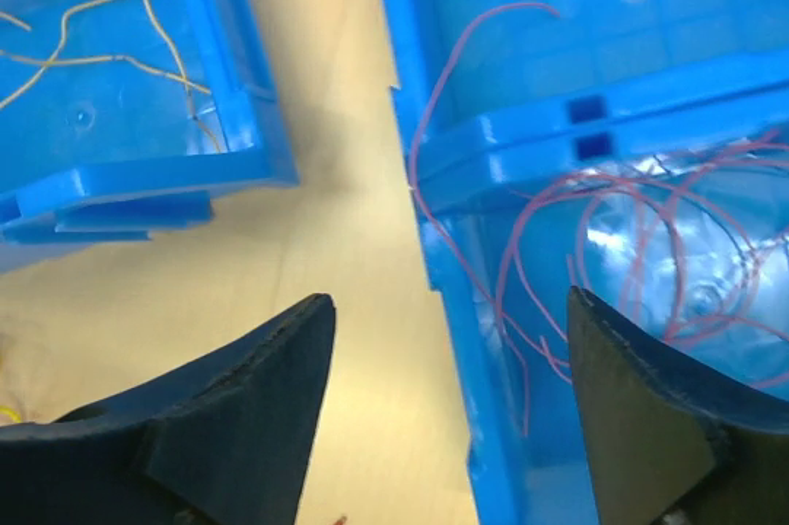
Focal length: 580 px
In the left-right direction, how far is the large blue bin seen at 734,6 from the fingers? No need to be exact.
right by 5 in
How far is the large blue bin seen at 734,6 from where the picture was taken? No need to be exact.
11 in
